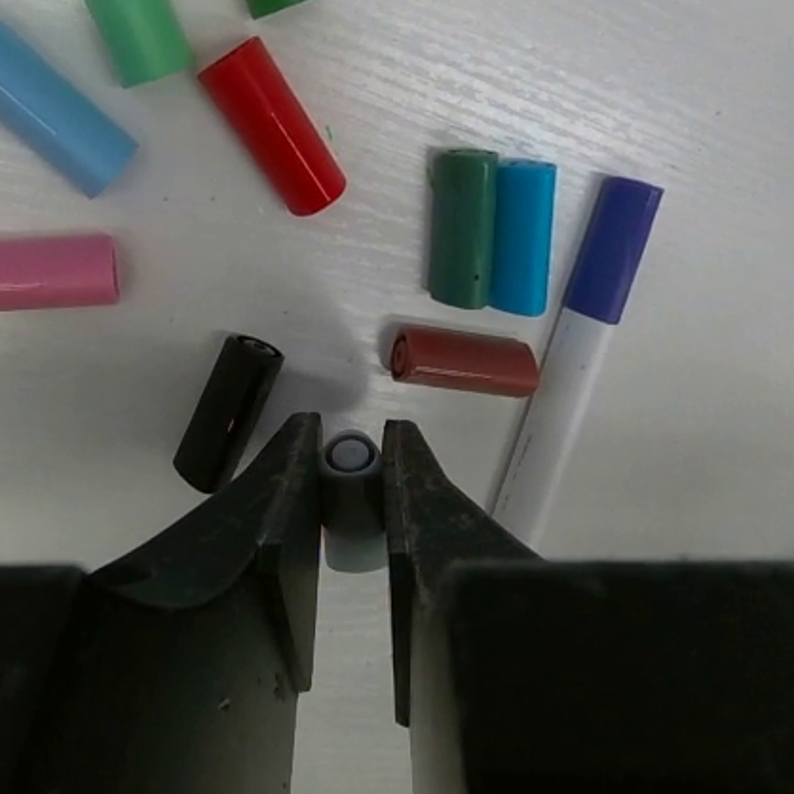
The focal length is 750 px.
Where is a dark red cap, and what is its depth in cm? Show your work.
Location: (245, 82)
Edges: (227, 56), (327, 206)
Span in the image = √((327 − 227)² + (206 − 56)²) = 180 px
True span ≈ 3.0 cm
Depth = focal length × true span / span in the image = 750 × 3.0 / 180 = 12.5 cm
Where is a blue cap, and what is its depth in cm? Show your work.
Location: (625, 211)
Edges: (590, 315), (635, 180)
Span in the image = √((635 − 590)² + (315 − 180)²) = 142 px
True span ≈ 3.0 cm
Depth = focal length × true span / span in the image = 750 × 3.0 / 142 = 15.8 cm
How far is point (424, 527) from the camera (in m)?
0.088
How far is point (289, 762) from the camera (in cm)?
9.2
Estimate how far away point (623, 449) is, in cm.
18.5
